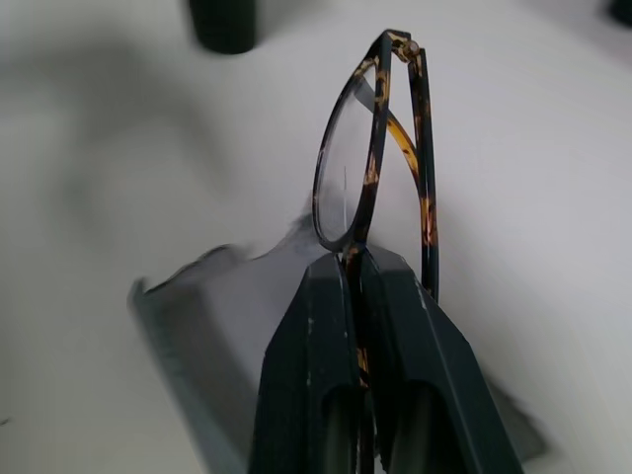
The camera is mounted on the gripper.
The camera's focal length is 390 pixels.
The camera sees the spot at (321, 311) at a depth of 6.8 cm.
The camera sees the spot at (216, 296) at a depth of 20.3 cm.
The camera sees the spot at (414, 308) at a depth of 6.8 cm.
